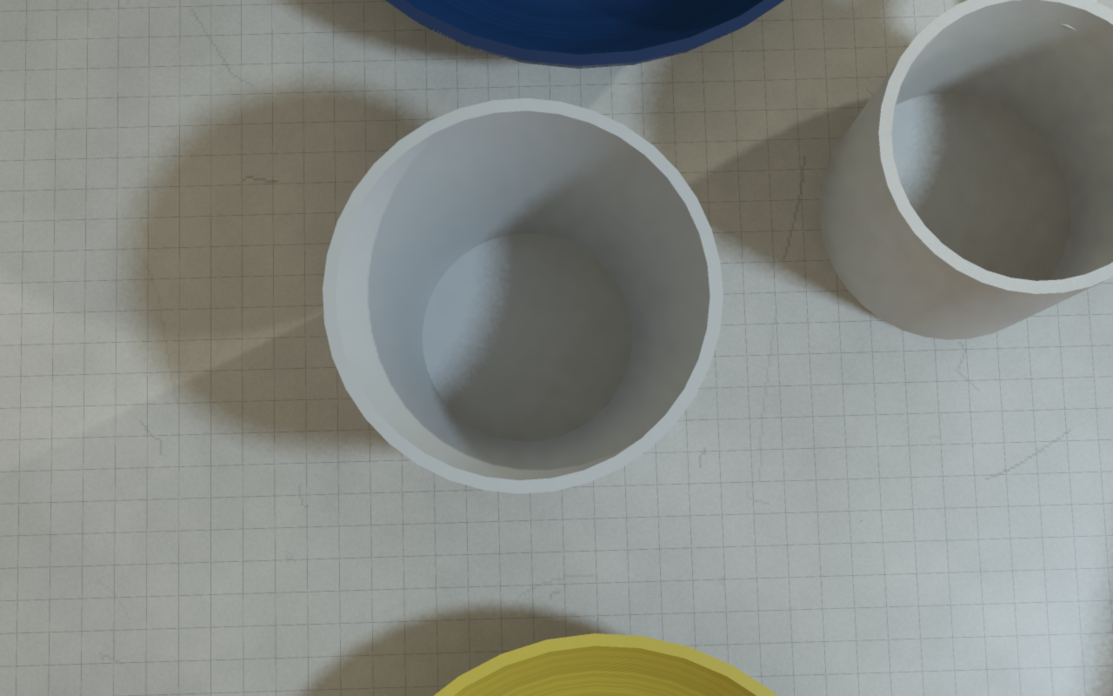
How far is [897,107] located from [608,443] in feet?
0.456

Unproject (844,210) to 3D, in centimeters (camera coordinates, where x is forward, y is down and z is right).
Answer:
(39.7, -3.6, 7.5)

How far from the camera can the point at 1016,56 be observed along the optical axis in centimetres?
39.6

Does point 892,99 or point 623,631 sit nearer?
point 892,99

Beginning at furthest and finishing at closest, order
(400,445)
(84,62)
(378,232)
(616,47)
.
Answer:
(84,62) > (616,47) > (378,232) > (400,445)

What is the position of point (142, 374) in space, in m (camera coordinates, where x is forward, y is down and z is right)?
(0.424, 0.007, -0.115)

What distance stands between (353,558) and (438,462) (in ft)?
0.280

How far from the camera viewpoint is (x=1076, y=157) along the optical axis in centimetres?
41.6

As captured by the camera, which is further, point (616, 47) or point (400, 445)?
point (616, 47)

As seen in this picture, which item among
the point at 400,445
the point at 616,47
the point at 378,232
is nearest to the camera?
the point at 400,445

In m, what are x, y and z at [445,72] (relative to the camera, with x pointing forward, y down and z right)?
(0.436, -0.078, -0.031)

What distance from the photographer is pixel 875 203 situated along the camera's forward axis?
0.367 m

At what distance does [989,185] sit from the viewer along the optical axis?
1.404 feet

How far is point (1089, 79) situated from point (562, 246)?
144 mm

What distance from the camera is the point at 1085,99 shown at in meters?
0.395

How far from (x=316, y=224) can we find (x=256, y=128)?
0.108 feet

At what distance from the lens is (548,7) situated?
0.426m

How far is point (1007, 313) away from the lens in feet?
1.244

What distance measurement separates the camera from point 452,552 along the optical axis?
418 millimetres

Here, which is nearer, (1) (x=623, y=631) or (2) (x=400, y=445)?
(2) (x=400, y=445)

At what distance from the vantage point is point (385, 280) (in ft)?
1.260

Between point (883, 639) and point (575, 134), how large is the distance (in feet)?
0.536

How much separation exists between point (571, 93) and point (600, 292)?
5.9 cm
